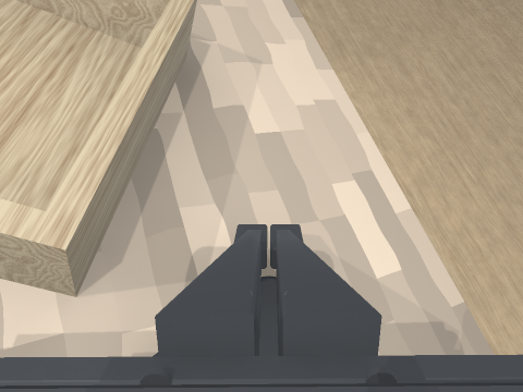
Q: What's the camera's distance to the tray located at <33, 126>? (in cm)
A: 14 cm
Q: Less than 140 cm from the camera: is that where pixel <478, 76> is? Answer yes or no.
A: no
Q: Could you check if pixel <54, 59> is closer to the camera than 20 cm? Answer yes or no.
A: yes
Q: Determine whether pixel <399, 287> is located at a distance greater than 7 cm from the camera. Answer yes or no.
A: yes
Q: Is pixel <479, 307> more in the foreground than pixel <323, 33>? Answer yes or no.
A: yes
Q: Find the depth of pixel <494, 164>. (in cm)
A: 157 cm
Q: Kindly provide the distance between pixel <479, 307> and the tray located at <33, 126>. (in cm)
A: 131 cm
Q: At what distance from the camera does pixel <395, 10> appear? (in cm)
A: 202 cm
